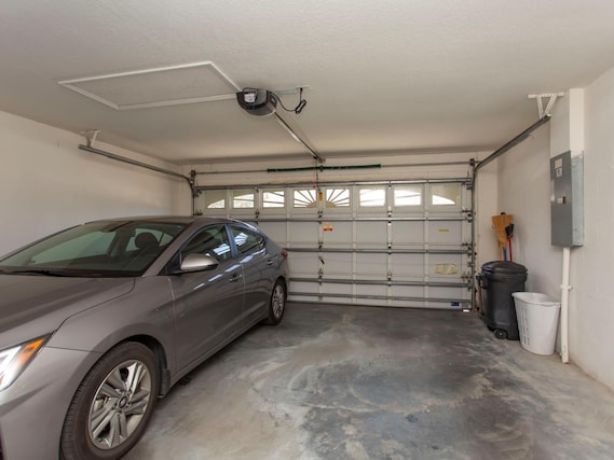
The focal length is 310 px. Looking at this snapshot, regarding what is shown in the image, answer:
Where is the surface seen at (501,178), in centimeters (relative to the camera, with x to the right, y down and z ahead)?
(323, -86, 510)

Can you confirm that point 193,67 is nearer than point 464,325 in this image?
Yes

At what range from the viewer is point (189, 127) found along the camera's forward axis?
13.6ft

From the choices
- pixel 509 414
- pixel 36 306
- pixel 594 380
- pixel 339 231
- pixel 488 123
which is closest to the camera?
pixel 36 306

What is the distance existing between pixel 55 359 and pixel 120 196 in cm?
425

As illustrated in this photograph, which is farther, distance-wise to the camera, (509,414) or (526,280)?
(526,280)

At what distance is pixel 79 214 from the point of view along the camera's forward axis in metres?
4.40

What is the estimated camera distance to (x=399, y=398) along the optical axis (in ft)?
8.07

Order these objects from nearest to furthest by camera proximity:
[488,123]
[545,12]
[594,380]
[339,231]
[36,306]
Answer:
[36,306]
[545,12]
[594,380]
[488,123]
[339,231]

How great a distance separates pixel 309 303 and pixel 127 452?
4.09m

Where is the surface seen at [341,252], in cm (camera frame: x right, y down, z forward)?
(65, 42, 576)

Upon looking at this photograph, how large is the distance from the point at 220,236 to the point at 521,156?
424 centimetres

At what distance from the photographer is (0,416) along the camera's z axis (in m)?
1.29

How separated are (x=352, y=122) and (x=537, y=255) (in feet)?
9.38

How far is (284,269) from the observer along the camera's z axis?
450 centimetres

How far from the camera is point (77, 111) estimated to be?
11.6 ft

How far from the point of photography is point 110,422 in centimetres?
174

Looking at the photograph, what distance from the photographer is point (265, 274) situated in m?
3.83

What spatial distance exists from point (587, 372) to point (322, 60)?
3685 millimetres

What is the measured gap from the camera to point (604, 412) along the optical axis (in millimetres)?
2257

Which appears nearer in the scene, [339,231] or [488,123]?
[488,123]

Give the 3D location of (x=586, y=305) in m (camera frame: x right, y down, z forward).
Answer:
(2.67, 0.72, 2.92)

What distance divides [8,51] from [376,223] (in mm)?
4935
